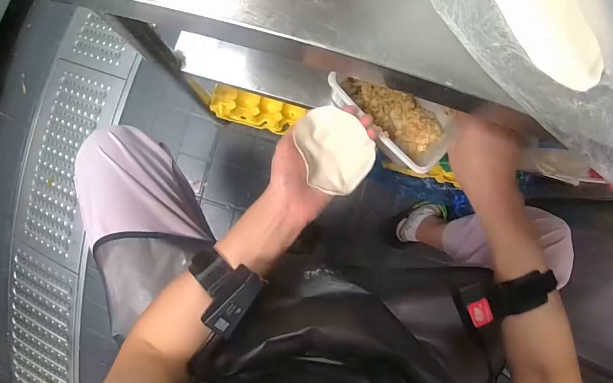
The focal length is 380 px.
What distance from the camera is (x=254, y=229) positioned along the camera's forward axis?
0.386 meters

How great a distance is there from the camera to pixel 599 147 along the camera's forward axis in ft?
0.709

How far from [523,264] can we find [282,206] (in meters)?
0.246

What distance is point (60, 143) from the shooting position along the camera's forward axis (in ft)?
3.083

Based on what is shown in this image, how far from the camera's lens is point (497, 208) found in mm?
335

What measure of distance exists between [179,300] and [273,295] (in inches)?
6.70

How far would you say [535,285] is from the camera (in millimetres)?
311

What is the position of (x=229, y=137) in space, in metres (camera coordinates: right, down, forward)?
(-0.199, -0.134, 0.963)

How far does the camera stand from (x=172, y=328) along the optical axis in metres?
0.328

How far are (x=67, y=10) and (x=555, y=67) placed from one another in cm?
126.3

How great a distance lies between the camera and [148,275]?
1.433ft

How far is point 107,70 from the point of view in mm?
945

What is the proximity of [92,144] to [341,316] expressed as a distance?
39.6cm

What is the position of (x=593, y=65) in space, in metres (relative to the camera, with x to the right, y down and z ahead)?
(0.209, -0.088, 0.211)

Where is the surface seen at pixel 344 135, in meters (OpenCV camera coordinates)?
(0.044, -0.064, 0.437)

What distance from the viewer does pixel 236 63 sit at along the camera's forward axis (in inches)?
20.94
